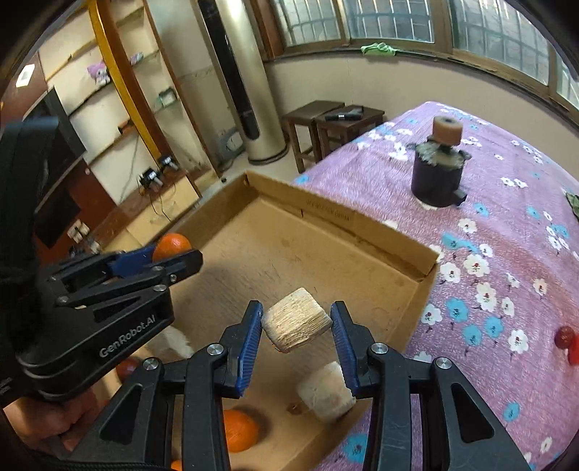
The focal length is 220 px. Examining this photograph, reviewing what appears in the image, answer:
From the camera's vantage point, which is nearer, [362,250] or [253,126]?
[362,250]

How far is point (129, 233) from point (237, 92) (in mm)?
1273

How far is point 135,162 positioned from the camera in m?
1.372

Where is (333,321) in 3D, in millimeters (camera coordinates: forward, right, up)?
(112, 20, -38)

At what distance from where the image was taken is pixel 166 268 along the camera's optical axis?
12.1 cm

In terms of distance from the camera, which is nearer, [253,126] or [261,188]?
[261,188]

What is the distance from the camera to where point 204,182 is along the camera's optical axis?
176.0 cm

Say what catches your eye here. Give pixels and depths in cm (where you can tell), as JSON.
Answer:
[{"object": "purple flowered cover", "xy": [488, 253]}, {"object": "orange", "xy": [238, 431], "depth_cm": 9.8}, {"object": "box", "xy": [362, 228], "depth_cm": 16.9}, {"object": "brown roll", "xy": [447, 130], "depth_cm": 15.5}]

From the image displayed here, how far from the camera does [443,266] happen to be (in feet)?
0.537

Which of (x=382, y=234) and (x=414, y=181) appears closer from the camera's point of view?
(x=382, y=234)

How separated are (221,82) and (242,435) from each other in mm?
1872

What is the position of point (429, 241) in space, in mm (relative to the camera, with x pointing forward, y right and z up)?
(179, 123, 8)

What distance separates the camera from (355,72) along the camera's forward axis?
996mm

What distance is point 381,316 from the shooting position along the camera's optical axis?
6.00 inches

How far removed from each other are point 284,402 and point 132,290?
11.8 cm

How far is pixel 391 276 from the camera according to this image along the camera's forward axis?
0.168 m

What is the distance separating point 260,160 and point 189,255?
1.828 meters

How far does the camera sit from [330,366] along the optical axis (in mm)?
116
